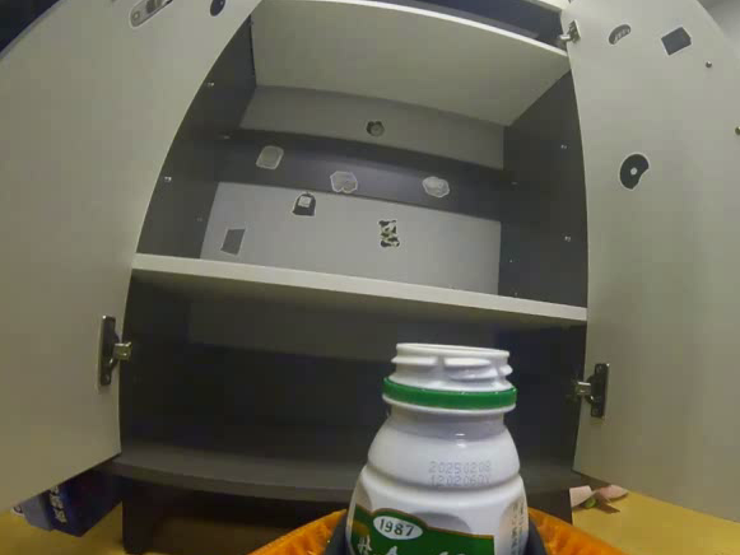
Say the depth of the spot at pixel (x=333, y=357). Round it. around 23 inches
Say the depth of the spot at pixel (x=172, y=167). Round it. around 15 inches
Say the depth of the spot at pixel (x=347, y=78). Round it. around 26 inches
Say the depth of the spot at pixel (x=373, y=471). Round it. around 4 inches
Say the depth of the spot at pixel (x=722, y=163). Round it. around 9 inches
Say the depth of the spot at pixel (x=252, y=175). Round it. around 25 inches
